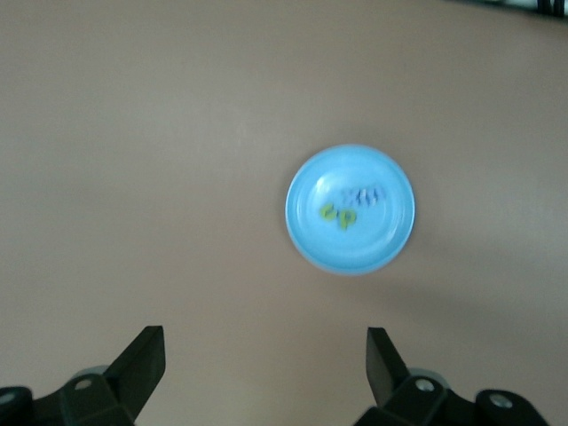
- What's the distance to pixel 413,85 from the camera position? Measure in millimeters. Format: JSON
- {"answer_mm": 532}
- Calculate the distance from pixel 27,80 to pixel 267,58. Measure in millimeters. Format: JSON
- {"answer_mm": 438}
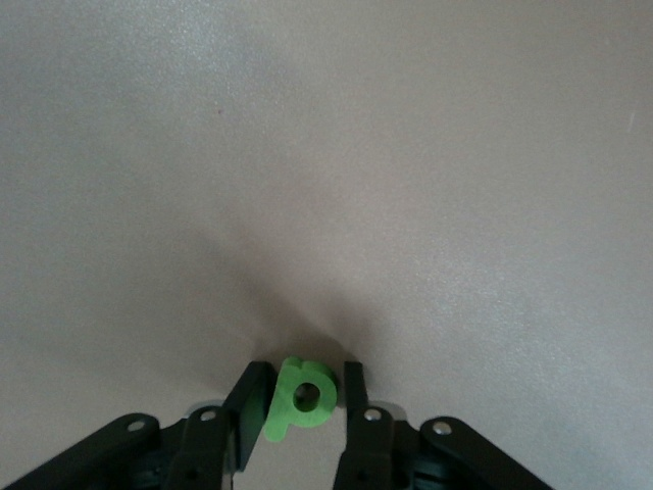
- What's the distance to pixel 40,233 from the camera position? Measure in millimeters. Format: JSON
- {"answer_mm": 145}
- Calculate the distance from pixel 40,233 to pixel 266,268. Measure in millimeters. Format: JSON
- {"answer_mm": 85}
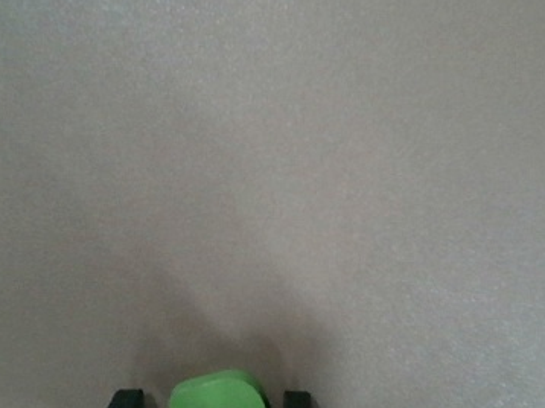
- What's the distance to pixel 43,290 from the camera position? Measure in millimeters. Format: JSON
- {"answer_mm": 152}
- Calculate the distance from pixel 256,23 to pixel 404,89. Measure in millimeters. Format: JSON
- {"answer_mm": 41}
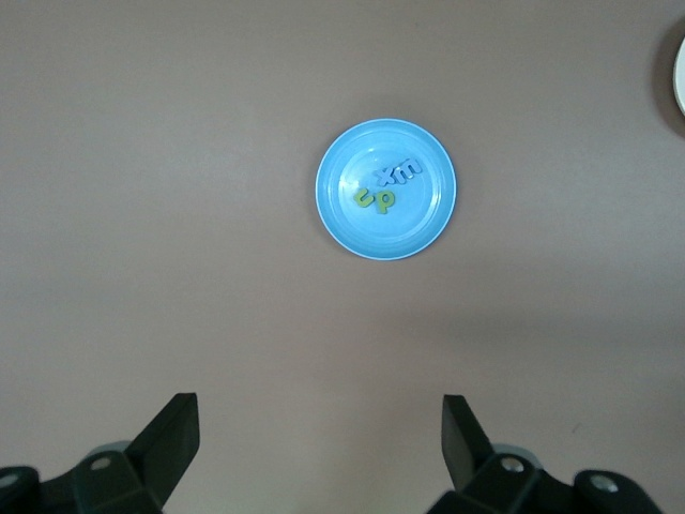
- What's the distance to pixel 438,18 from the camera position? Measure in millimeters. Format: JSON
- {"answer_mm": 580}
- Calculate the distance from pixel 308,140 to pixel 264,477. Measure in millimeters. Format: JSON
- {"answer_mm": 545}
